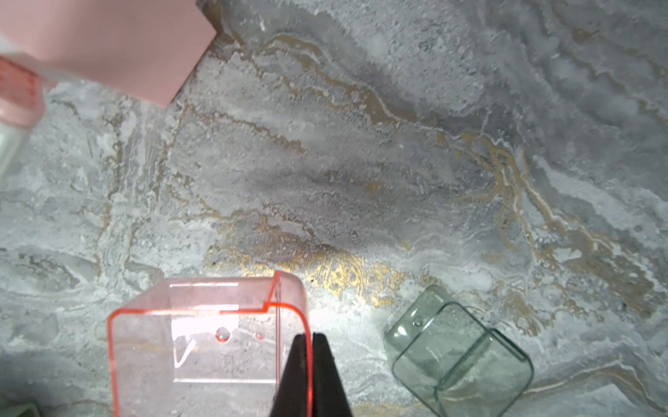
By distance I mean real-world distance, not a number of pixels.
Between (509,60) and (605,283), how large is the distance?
13.7 centimetres

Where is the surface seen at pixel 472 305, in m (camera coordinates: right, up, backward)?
(0.084, -0.056, -0.171)

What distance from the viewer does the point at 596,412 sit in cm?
18.4

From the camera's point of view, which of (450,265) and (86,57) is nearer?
(86,57)

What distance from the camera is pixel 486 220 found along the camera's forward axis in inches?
6.50

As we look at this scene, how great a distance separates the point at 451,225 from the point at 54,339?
26.1cm

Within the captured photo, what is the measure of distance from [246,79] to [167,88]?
0.137 ft

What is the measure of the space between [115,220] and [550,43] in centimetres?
27.2

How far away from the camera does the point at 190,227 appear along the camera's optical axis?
0.509ft

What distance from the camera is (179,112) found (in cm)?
14.7

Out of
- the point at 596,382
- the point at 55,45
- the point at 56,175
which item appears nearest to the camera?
the point at 55,45

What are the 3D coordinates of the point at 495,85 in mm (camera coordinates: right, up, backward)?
(91, 66, -156)

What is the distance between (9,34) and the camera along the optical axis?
0.070 meters

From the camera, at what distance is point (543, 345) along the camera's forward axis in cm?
17.7

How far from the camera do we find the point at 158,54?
0.113 metres

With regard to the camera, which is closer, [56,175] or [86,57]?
[86,57]

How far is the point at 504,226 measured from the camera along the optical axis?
16.6cm

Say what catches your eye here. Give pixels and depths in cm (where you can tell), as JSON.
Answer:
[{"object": "pink sharpener", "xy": [90, 23], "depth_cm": 7.9}, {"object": "clear pink tray", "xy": [200, 336]}]
